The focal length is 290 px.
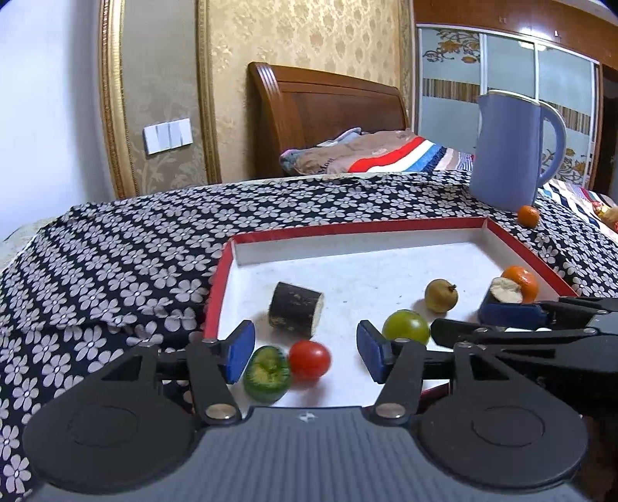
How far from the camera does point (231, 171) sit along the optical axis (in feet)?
3.66

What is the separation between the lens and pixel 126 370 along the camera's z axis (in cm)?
7.5

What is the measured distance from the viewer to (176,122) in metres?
0.81

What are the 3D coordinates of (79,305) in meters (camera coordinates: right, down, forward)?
(-0.247, 0.052, 0.240)

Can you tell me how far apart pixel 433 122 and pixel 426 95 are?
36.6 centimetres

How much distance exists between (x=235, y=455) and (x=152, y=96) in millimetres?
973

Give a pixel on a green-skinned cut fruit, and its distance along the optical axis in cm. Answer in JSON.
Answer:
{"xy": [267, 373], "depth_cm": 15.5}

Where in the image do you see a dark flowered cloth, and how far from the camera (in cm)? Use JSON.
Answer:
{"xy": [128, 247], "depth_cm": 34.6}

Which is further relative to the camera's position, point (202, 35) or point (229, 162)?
point (229, 162)

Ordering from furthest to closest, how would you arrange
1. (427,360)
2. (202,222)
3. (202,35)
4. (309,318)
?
(202,35), (202,222), (309,318), (427,360)

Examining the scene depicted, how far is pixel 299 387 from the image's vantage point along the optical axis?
0.570 feet

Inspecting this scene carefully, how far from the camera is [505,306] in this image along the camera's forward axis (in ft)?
0.56

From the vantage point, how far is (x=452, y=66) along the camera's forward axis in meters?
2.58

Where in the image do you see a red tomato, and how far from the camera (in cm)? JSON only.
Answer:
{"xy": [310, 359], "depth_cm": 17.1}

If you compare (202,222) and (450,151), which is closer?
(202,222)

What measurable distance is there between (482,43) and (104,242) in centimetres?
385.5

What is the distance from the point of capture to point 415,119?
2872 mm

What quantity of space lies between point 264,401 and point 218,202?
14.57 inches

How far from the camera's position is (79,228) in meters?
0.40

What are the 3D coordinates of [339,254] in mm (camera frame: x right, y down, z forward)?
(35, -3, 307)
